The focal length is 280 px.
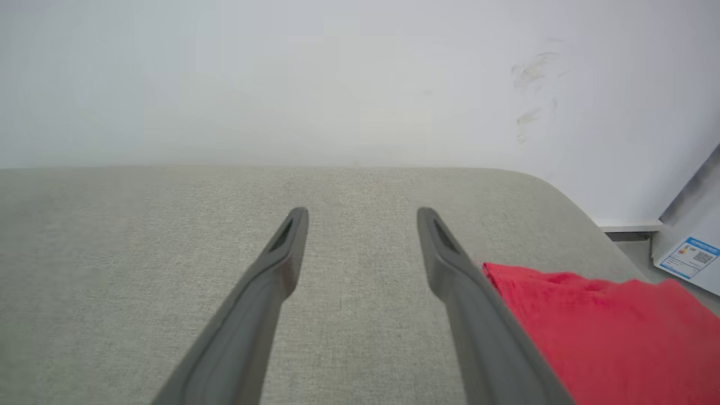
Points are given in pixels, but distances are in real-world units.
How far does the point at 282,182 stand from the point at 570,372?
0.351m

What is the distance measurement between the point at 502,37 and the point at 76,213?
0.676 metres

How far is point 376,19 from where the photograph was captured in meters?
0.452

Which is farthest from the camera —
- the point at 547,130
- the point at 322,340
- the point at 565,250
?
the point at 547,130

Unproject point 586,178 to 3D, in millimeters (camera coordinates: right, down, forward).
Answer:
(539, -53, 638)

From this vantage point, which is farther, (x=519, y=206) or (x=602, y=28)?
(x=602, y=28)

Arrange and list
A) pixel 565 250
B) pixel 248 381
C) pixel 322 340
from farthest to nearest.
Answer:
1. pixel 565 250
2. pixel 322 340
3. pixel 248 381

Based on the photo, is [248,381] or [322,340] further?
[322,340]

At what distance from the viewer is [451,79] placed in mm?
509

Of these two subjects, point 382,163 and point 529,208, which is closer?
point 529,208

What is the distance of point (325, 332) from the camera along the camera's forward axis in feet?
0.689

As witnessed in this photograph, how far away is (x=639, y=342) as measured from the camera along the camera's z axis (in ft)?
0.629

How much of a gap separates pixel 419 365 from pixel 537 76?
0.551m

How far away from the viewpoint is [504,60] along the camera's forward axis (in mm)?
491

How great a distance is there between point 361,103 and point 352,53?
88 mm

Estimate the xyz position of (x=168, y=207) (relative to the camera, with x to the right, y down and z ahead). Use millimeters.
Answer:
(-228, 9, 326)

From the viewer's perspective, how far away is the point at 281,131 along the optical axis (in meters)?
0.562

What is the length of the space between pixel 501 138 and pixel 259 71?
0.499 m

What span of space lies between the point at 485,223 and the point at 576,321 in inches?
5.34

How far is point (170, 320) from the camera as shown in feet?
0.698

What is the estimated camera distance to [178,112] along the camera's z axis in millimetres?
533

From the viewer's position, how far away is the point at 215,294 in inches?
9.11

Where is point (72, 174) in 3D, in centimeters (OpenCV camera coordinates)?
(-44.1, -4.0, 40.6)
